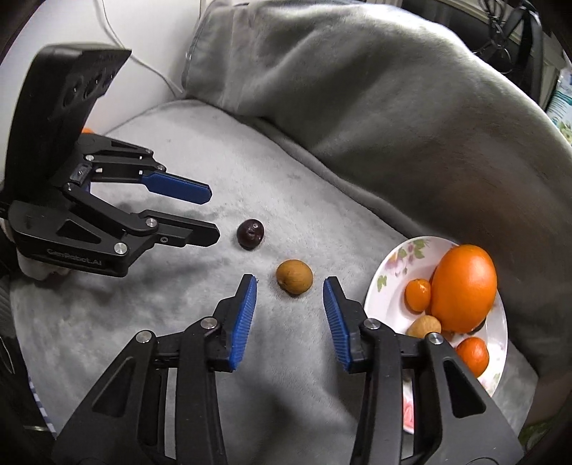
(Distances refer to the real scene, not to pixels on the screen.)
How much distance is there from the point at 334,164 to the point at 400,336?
215 millimetres

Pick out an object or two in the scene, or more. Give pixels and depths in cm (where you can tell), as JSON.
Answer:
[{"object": "pale wall", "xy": [53, 25]}, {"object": "white cable", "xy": [154, 71]}, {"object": "backrest", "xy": [393, 93], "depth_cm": 15.3}]

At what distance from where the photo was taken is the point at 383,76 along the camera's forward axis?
0.497ft

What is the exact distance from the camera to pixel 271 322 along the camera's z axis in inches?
5.87

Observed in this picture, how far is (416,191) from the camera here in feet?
0.61

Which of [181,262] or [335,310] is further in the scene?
[181,262]

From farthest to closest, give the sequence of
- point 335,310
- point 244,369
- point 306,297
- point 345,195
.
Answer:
point 345,195, point 306,297, point 244,369, point 335,310

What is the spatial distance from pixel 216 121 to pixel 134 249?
279 mm

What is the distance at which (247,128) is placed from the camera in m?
0.30

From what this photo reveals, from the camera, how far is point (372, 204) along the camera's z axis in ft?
0.76

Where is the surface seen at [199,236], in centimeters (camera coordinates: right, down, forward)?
(-5.8, 0.7, 13.8)

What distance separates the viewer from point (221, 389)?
0.11 meters

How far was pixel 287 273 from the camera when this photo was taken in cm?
15.6

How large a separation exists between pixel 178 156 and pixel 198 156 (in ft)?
0.10

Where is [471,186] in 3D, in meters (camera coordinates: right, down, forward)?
(0.157, -0.034, 0.138)

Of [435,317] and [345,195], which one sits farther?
[345,195]

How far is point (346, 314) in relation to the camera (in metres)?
0.09

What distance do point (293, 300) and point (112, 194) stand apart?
23.7 cm
